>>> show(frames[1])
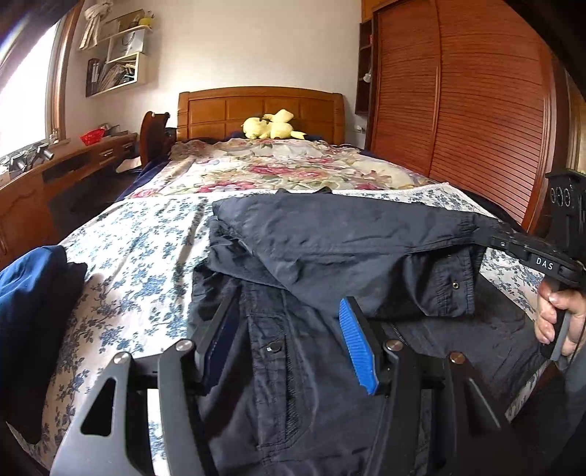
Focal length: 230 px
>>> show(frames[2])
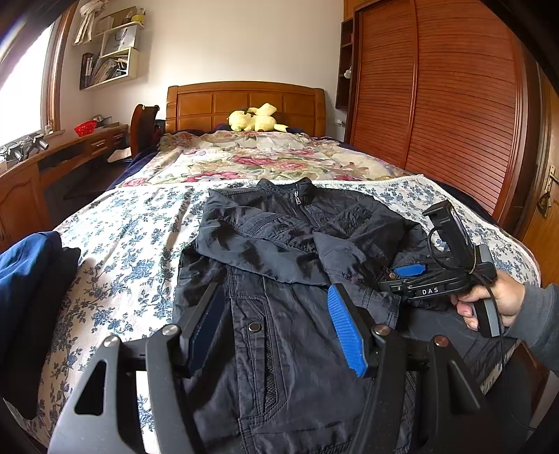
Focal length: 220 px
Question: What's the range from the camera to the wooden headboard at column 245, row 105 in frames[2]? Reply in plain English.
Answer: The distance from the camera to the wooden headboard at column 245, row 105 in frames[2] comes out to 162.3 cm.

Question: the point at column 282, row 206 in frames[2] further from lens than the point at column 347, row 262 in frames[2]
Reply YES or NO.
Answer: YES

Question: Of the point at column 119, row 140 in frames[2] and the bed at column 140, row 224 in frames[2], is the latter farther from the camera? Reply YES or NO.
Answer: NO

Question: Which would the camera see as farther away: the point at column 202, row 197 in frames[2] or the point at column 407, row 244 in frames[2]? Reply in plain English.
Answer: Comparing the point at column 407, row 244 in frames[2] and the point at column 202, row 197 in frames[2], the more distant object is the point at column 202, row 197 in frames[2].

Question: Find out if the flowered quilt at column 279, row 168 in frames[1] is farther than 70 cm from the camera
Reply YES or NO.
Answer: YES

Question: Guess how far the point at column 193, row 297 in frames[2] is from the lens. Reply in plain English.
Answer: The distance from the camera to the point at column 193, row 297 in frames[2] comes out to 26.0 cm.

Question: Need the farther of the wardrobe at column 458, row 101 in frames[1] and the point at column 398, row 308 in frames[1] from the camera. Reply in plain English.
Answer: Ranking the wardrobe at column 458, row 101 in frames[1] and the point at column 398, row 308 in frames[1] by depth, the farther comes out as the wardrobe at column 458, row 101 in frames[1].

